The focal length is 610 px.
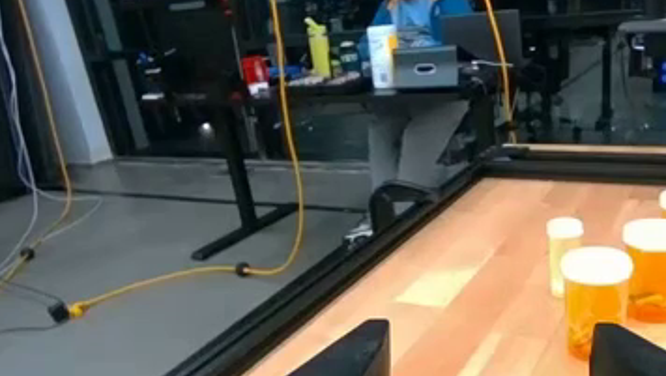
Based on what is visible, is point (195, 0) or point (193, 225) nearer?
point (195, 0)

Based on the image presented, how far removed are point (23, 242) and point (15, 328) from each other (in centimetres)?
120.2

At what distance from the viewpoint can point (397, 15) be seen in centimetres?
251.9

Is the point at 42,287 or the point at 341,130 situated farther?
the point at 341,130

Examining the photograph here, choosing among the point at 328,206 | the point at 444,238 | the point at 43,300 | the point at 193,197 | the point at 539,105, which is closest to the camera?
the point at 444,238

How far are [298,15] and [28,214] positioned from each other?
2505 millimetres

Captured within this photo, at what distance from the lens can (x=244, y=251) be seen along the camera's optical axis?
10.251 feet

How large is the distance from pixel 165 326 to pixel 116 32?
8.912 feet

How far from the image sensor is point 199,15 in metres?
2.596

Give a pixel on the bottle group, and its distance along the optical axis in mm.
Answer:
(597, 296), 353 mm

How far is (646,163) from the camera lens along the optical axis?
0.721 metres

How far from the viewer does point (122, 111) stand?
482.4 cm

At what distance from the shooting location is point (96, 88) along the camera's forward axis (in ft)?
15.598

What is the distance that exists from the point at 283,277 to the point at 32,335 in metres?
0.987

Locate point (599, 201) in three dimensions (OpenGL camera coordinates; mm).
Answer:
(303, -13, -652)

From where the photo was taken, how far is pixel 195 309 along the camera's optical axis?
2.561 meters

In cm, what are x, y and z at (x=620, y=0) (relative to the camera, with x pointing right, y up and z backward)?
(140.9, 92.6, -286.8)

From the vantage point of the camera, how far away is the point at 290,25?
2.770m
